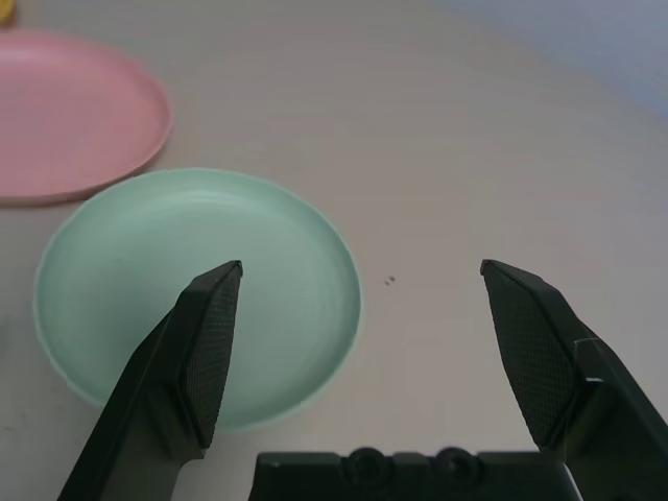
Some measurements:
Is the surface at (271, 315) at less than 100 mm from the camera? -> nope
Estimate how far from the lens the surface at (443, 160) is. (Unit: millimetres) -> The surface at (443, 160) is at a depth of 430 mm.
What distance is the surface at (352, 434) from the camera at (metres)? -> From the viewpoint of this photo, the surface at (352, 434) is 0.240 m away.
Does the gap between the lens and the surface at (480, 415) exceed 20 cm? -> yep
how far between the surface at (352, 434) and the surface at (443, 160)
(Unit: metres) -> Measured in 3D, the distance from the surface at (352, 434) to the surface at (443, 160) is 0.297 m.
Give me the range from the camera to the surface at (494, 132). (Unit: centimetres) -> The camera is separated from the surface at (494, 132) by 48.8 cm.
